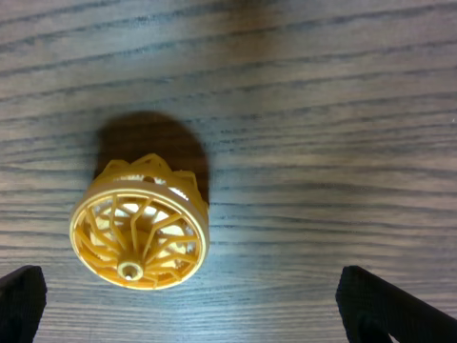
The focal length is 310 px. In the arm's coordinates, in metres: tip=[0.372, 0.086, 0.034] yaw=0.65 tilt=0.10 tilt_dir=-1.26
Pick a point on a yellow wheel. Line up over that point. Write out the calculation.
Yellow wheel: pixel (139, 217)
Where the gripper would land: (188, 245)
Gap right in the picture ≈ -0.017 m
Gap up in the picture ≈ 0.011 m
Picture right, in the arm's axes = (cos(yaw), sin(yaw)) = (cos(0.65), sin(0.65)) = (0.796, 0.605)
Picture up, in the arm's axes = (-sin(yaw), cos(yaw)) = (-0.605, 0.796)
Move = gap right × picture right + gap up × picture up = -0.017 × (0.796, 0.605) + 0.011 × (-0.605, 0.796) = (-0.020, -0.002) m
Target = tip + move = (0.372, 0.086) + (-0.020, -0.002) = (0.352, 0.084) m
Distance to move = √((-0.020)² + (-0.002)²) = 0.02010 m
Lined up before the move (within 0.02 m)? 0.02010 ≥ 0.02, so no
